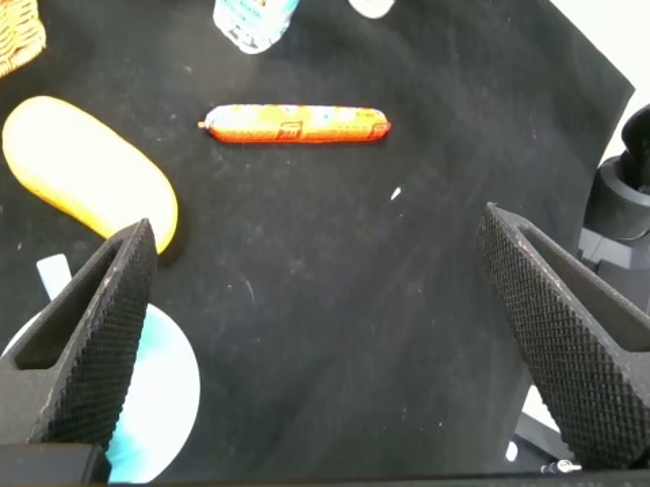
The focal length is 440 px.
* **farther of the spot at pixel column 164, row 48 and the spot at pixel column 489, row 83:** spot at pixel column 489, row 83
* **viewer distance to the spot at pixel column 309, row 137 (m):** 0.361
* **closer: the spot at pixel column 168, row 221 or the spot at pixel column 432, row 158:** spot at pixel column 168, row 221
